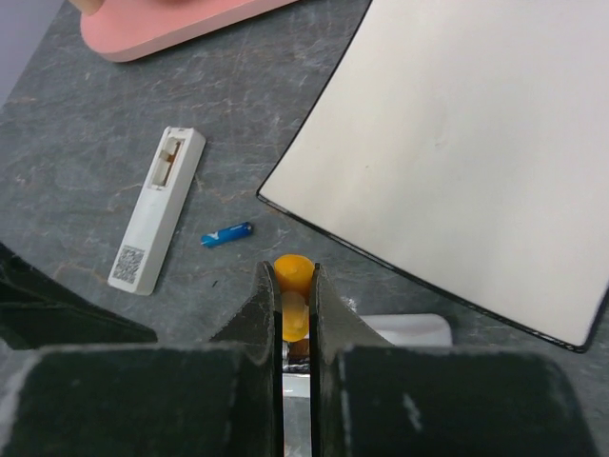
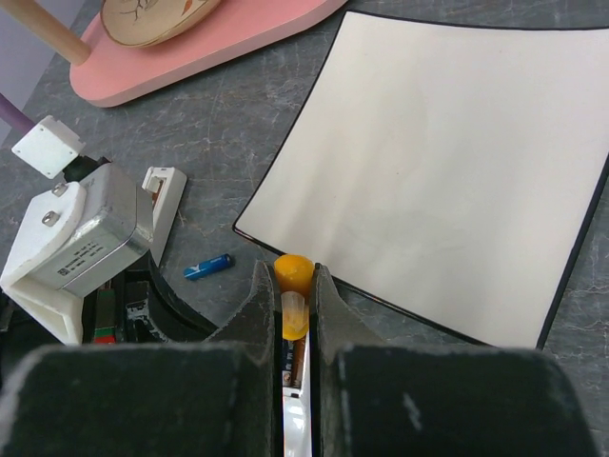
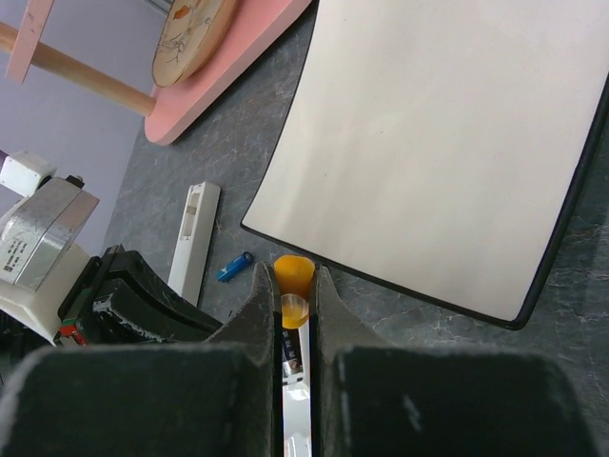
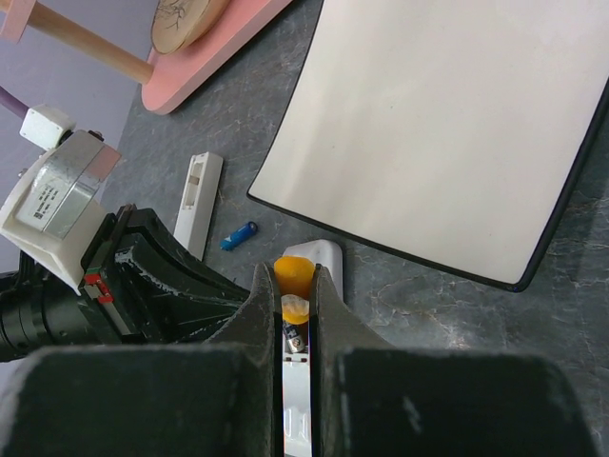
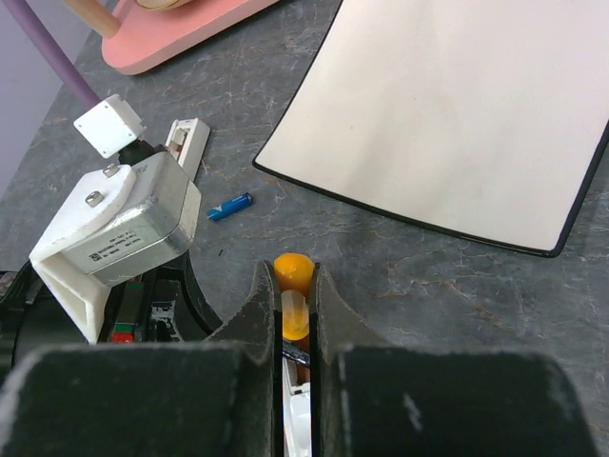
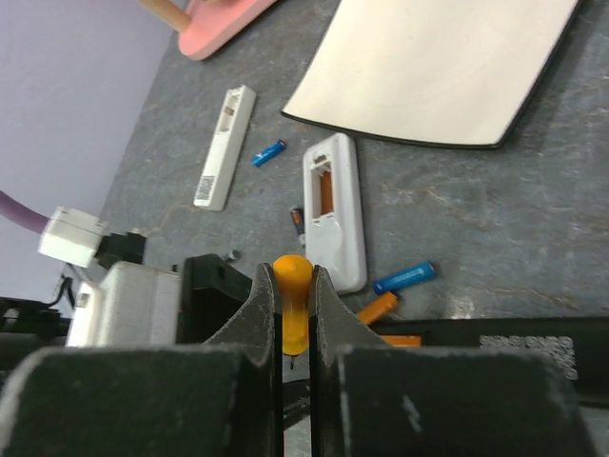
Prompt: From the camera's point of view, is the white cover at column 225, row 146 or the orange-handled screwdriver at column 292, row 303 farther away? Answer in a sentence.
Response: I think the white cover.

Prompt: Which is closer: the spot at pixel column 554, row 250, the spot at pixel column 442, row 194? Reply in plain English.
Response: The spot at pixel column 554, row 250, by the look of it.

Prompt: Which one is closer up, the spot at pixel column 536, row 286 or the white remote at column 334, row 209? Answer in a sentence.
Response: The closer one is the spot at pixel column 536, row 286.

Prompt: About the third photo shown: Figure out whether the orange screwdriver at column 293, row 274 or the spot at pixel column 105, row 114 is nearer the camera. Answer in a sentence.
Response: The orange screwdriver at column 293, row 274 is closer.

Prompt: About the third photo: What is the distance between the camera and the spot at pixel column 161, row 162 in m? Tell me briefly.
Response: Looks like 0.544 meters.

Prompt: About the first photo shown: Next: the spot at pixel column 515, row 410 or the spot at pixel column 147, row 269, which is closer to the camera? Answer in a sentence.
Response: The spot at pixel column 515, row 410 is in front.

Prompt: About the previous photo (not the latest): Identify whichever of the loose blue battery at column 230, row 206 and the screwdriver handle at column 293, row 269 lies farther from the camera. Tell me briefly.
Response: the loose blue battery

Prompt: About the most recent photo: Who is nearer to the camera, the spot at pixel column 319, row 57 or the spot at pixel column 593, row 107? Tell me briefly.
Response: Going with the spot at pixel column 593, row 107.

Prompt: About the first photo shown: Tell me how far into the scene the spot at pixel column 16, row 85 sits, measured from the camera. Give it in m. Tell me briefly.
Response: 0.512 meters.

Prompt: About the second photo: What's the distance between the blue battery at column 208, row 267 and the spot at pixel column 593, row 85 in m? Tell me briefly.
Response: Roughly 0.296 meters in a straight line.

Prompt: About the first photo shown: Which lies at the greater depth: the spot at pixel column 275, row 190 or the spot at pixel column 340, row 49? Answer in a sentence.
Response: The farther one is the spot at pixel column 340, row 49.

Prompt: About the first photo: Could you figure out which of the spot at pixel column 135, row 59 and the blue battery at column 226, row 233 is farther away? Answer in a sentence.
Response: My answer is the spot at pixel column 135, row 59.

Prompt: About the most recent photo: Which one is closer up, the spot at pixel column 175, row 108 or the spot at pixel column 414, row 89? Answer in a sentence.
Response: It looks like the spot at pixel column 414, row 89 is nearer.

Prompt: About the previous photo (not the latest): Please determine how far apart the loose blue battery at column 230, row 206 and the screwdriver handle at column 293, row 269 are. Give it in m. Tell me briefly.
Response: roughly 0.191 meters

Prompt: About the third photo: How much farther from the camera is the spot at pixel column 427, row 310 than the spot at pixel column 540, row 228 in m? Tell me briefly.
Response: by 0.044 meters

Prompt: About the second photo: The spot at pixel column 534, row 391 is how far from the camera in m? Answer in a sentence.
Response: It's roughly 0.032 meters from the lens.

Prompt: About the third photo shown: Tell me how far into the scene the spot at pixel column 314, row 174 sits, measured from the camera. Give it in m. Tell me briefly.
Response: Looks like 0.268 meters.

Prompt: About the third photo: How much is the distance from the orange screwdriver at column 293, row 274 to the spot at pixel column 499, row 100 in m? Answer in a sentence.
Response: The distance is about 0.137 meters.

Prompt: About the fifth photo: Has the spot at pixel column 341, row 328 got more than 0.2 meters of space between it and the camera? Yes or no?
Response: No

